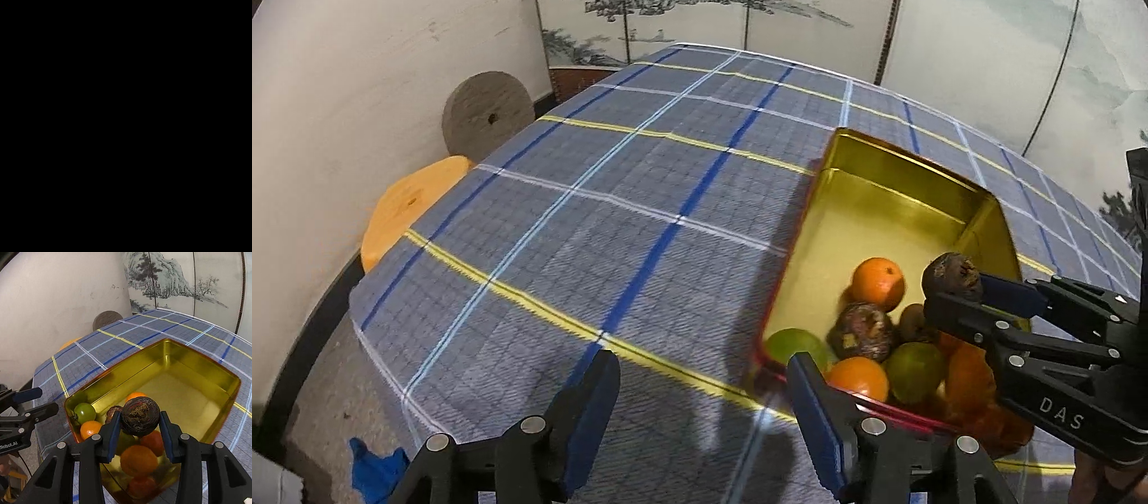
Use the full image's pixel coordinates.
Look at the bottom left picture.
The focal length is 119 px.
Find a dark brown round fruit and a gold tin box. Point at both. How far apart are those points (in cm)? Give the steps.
Dark brown round fruit: pixel (140, 418), depth: about 10.3 cm
Gold tin box: pixel (208, 366), depth: about 19.0 cm
Gap across the image: about 14.1 cm
Depth gap = 19.0 - 10.3 = 8.7 cm
Total distance = sqrt(gap across the image^2 + depth gap^2) = sqrt(14.1^2 + 8.7^2) = 16.6 cm
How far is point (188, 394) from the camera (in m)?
0.195
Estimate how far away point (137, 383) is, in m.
0.224
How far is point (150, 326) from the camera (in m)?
0.394
